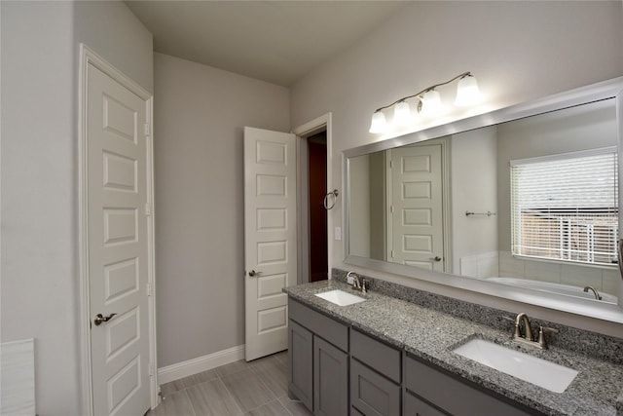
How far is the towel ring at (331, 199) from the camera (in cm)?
251.8
